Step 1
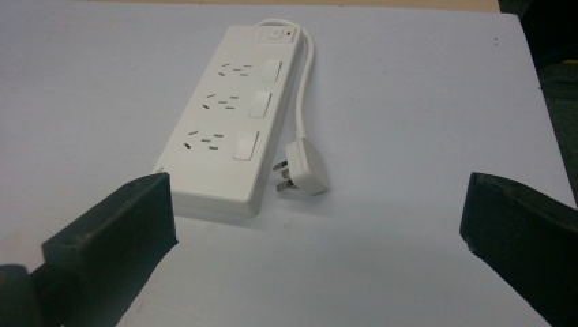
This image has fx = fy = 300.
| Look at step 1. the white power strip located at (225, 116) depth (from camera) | 25.5 centimeters. |
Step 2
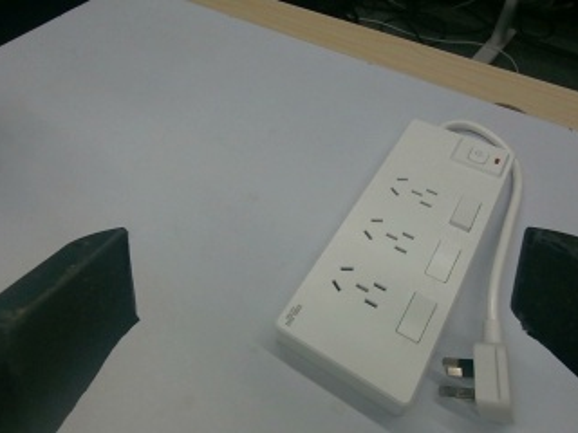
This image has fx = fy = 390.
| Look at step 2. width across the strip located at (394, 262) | 8.4 centimeters. |
